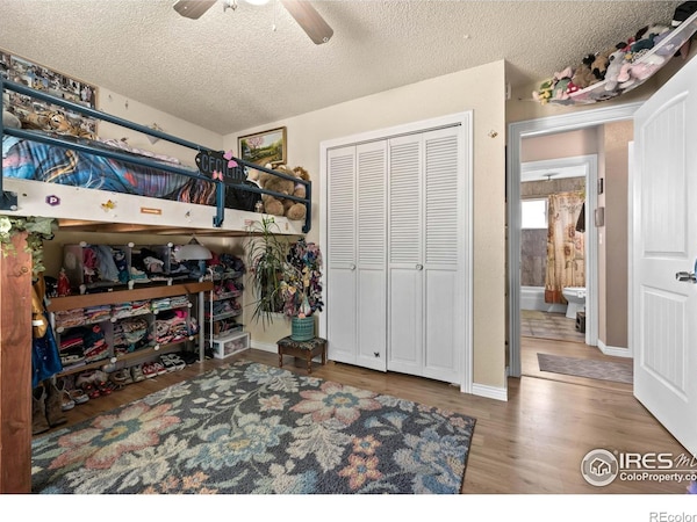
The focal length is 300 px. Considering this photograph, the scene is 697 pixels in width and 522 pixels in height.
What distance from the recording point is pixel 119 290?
247 centimetres

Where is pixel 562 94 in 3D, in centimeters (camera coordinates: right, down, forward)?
(155, -120, 218)

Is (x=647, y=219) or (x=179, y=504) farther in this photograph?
(x=647, y=219)

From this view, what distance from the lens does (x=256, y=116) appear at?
3.15m

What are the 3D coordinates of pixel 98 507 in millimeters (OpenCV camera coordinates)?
(-960, 948, 1182)

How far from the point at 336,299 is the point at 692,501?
2318mm

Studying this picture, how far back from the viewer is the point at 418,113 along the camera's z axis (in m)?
2.50

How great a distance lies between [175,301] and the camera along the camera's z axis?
2.83 metres

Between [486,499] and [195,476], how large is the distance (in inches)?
50.2

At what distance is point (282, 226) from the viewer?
2744 millimetres

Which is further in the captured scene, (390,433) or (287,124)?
(287,124)

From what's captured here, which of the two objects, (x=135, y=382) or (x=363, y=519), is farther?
(x=135, y=382)

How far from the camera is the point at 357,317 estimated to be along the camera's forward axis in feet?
9.14

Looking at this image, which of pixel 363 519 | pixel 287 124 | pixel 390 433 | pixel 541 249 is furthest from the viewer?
pixel 541 249

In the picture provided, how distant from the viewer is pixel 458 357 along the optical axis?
2339 millimetres

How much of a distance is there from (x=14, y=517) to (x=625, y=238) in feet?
14.8

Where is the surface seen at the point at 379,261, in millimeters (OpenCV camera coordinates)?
(275, 4, 2674)

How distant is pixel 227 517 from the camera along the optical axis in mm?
1155

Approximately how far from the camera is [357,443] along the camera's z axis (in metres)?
1.65

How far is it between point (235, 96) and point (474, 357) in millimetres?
2989

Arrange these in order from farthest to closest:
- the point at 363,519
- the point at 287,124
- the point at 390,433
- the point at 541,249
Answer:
the point at 541,249 > the point at 287,124 > the point at 390,433 > the point at 363,519

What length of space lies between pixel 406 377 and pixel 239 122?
10.1 ft

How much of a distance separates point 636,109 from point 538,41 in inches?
38.4
